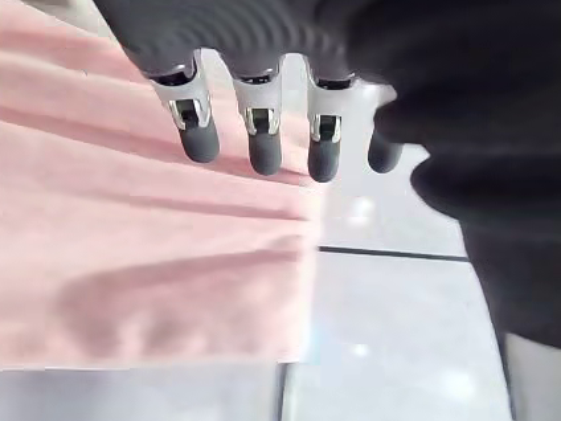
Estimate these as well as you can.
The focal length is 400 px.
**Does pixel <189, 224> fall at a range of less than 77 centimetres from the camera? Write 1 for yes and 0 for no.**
1

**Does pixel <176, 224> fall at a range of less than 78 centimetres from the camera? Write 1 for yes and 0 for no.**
1

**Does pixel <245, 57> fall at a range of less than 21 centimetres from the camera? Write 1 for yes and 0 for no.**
1

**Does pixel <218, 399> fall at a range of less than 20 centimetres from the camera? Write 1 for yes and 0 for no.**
0

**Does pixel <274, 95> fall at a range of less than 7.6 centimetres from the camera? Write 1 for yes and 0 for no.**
0

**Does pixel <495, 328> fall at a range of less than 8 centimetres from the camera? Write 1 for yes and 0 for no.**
1

